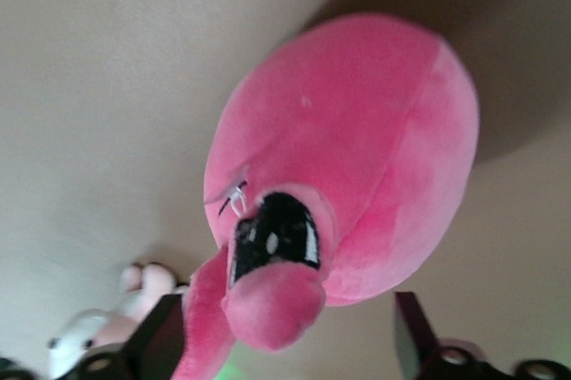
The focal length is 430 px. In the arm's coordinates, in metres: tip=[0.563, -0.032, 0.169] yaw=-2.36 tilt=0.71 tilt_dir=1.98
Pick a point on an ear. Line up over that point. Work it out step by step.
Ear: at (210, 339)
Going straight down, the gripper lands at: (289, 306)
Error right in the picture ~ -0.036 m
Error up in the picture ~ -0.033 m
Picture right, in the arm's axes = (cos(yaw), sin(yaw)) = (cos(-2.36), sin(-2.36)) = (-0.710, -0.704)
Picture up, in the arm's axes = (-sin(yaw), cos(yaw)) = (0.704, -0.710)
Move = error right * picture right + error up * picture up = -0.036 * (-0.710, -0.704) + (-0.033) * (0.704, -0.710) = (0.002, 0.049) m
Goal = tip + move = (0.563, -0.032) + (0.002, 0.049) = (0.565, 0.017) m
Length of the move = sqrt(0.002**2 + 0.049**2) = 0.049 m
Already lined up (within 0.02 m)? 0.049 >= 0.02, so no
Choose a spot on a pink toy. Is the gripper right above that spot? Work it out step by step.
Pink toy: at (341, 156)
Going straight down, the gripper lands at: (289, 306)
Error right in the picture ~ 0.003 m
Error up in the picture ~ 0.026 m
Picture right, in the arm's axes = (cos(yaw), sin(yaw)) = (cos(-2.36), sin(-2.36)) = (-0.710, -0.704)
Picture up, in the arm's axes = (-sin(yaw), cos(yaw)) = (0.704, -0.710)
Move = error right * picture right + error up * picture up = 0.003 * (-0.710, -0.704) + 0.026 * (0.704, -0.710) = (0.016, -0.021) m
Goal = tip + move = (0.563, -0.032) + (0.016, -0.021) = (0.579, -0.053) m
Length of the move = sqrt(0.016**2 + (-0.021)**2) = 0.026 m
Lined up (within 0.02 m)? 0.026 >= 0.02, so no
